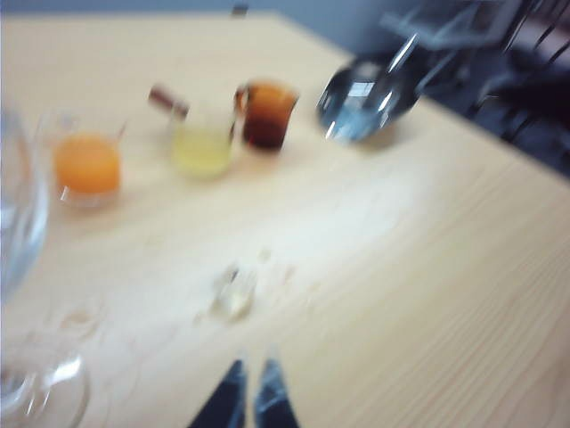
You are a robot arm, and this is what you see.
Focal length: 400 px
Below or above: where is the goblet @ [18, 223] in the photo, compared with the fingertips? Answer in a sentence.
The goblet @ [18, 223] appears above the fingertips in the photo.
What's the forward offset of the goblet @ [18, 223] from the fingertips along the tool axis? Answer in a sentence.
Along the gripper's pointing direction, the goblet @ [18, 223] lies ahead of the fingertips by 0.042 m.
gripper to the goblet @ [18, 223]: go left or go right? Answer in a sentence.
Compared with the jaws, the goblet @ [18, 223] is off to the left.
